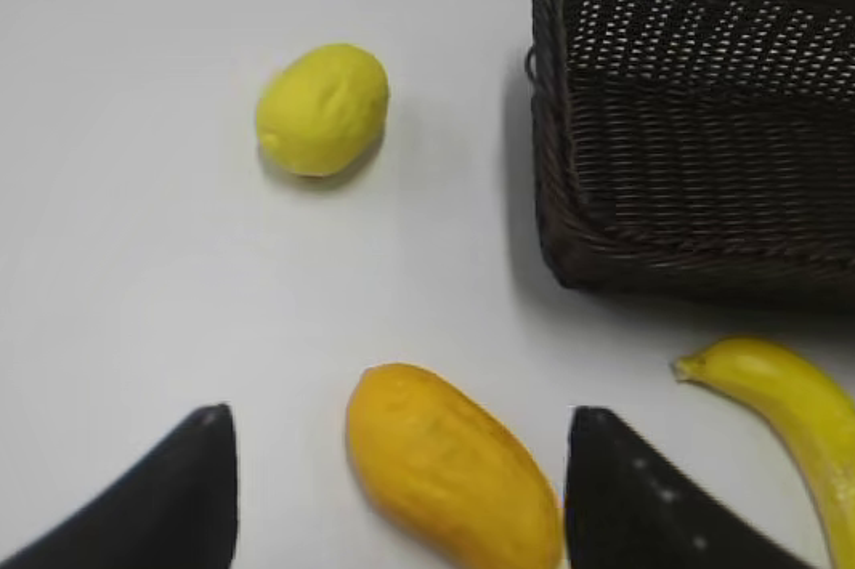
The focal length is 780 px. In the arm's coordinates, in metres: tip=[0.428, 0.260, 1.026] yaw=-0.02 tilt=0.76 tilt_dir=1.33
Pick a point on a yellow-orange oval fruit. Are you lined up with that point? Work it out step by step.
Yellow-orange oval fruit: at (453, 481)
Spot straight below the gripper: (272, 534)
Error right in the image ~ 0.072 m
Error up in the image ~ 0.020 m
Image right, in the arm's axes = (cos(yaw), sin(yaw)) = (cos(-0.02), sin(-0.02)) = (1.000, -0.020)
Image up, in the arm's axes = (-sin(yaw), cos(yaw)) = (0.020, 1.000)
Move = error right * image right + error up * image up = 0.072 * (1.000, -0.020) + 0.020 * (0.020, 1.000) = (0.072, 0.019) m
Target = tip + move = (0.428, 0.260) + (0.072, 0.019) = (0.500, 0.279) m
Distance to move = sqrt(0.072**2 + 0.019**2) = 0.074 m
Lined up (within 0.02 m)? 0.074 >= 0.02, so no
